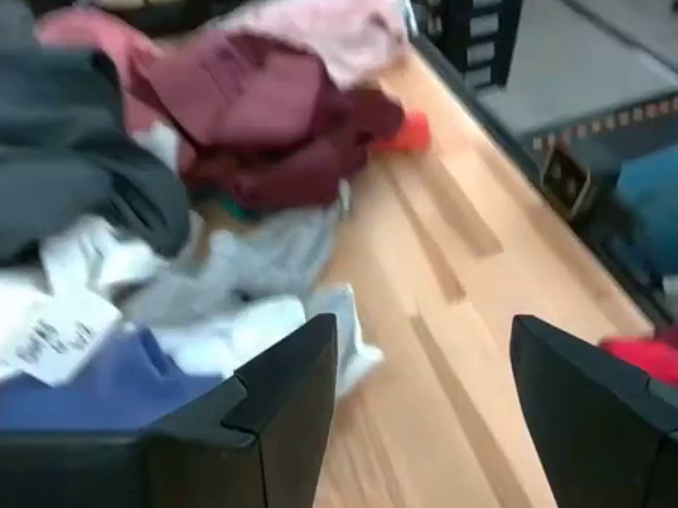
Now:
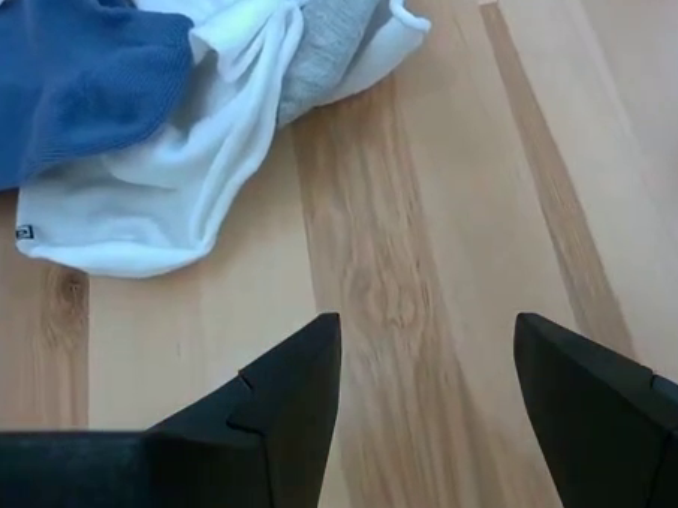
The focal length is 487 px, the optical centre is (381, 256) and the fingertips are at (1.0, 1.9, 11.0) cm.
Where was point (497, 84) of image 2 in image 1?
[432, 377]
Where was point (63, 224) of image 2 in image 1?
out of view
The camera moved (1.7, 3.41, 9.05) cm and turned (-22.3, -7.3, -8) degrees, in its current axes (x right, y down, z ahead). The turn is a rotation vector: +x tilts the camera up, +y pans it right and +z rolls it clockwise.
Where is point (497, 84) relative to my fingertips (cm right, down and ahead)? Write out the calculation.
Same point in image 1: (432, 377)
Lens distortion: small
Without the rotation = (432, 377) rotated by (22.3, 7.3, 8) degrees = (490, 196)
Parallax in y = 196 - 84 = 112 px
Pixels from centre = 196 - 256 = -60 px
Depth = (focal length * move down - pixels from centre * move ahead) / parallax = (487 * 3.41 - (-60) * 9.05) / 112 = (1660.67 - (-543)) / 112 = 2203.67 / 112 = 19.7 cm
Right of the camera = (x - centre x) * depth / focal length = (497 - 381) * 19.7 / 487 = 4.7 cm
Down from the camera = (y - centre y) * depth / focal length = (84 - 256) * 19.7 / 487 = -7.0 cm
From the fingertips = (right, down, depth) - fingertips = (4.7, -7.0, 19.7) - (1.0, 1.9, 11.0) = (3.7, -8.9, 8.7) cm
Between the fingers? no
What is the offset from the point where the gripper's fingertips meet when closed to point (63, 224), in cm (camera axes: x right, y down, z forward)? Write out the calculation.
Same point in image 1: out of view, so can't triangulate
Depth by eye ~ 17.8 cm
Right of the camera ~ -11.8 cm
Down from the camera ~ -1.2 cm
From the fingertips = (right, down, depth) - fingertips = (-11.8, -1.2, 17.8) - (1.0, 1.9, 11.0) = (-12.8, -3.1, 6.8) cm
Between the fingers? no
